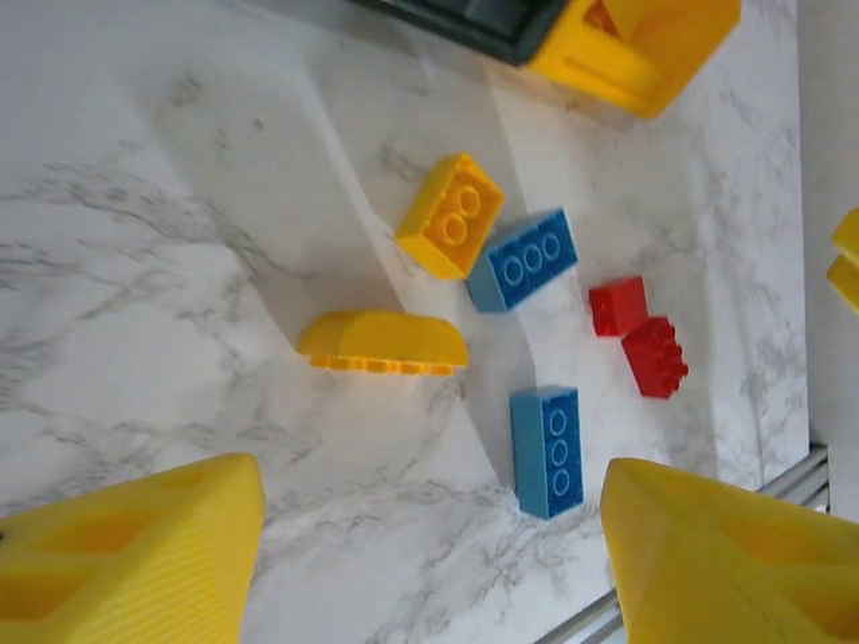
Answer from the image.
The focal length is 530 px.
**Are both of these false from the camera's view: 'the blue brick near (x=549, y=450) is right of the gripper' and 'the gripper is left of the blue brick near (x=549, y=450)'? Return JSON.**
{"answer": "no"}

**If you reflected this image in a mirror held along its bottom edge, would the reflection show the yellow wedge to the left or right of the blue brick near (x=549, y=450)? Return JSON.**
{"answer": "left"}

